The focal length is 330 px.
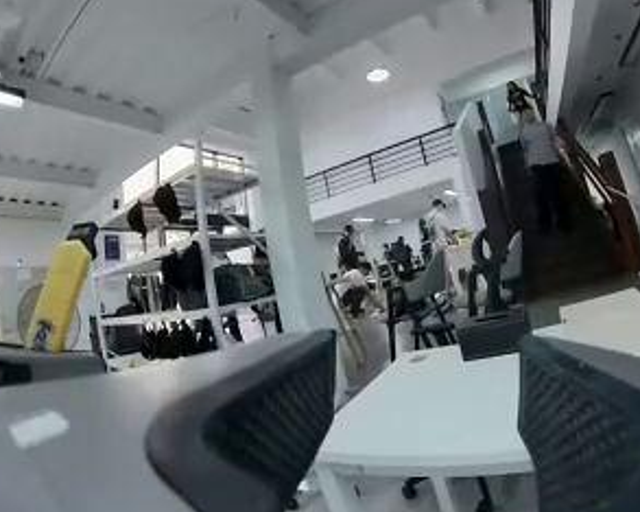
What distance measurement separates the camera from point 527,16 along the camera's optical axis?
4367 mm

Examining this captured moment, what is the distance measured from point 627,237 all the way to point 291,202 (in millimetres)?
3105

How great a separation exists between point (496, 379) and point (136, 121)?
11.404 feet

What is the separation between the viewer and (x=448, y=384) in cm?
77.6

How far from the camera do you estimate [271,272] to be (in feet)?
7.333

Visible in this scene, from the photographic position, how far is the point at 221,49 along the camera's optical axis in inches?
90.48

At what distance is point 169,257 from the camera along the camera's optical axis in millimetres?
2030

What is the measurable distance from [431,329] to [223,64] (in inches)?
99.71

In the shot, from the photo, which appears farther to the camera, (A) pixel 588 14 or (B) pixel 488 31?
(B) pixel 488 31

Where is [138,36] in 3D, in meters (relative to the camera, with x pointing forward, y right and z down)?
(2.023, -1.406, -1.437)

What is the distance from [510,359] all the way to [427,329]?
95.7cm

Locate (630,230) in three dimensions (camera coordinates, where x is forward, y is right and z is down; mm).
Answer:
(2251, 2913, -78)

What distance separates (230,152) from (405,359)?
5804 millimetres

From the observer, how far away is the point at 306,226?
2.266 m

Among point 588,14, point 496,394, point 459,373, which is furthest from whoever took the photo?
point 588,14

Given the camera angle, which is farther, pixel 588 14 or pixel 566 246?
pixel 566 246

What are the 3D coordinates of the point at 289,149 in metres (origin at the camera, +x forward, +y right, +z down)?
(2.239, -0.232, -0.713)

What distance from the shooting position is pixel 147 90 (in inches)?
107.22

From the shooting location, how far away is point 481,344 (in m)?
0.840

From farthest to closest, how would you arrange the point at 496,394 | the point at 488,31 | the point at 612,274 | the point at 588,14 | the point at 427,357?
1. the point at 488,31
2. the point at 612,274
3. the point at 588,14
4. the point at 427,357
5. the point at 496,394

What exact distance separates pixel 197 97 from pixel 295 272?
72.85 inches

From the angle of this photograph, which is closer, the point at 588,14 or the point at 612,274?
the point at 588,14

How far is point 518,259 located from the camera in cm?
172.1
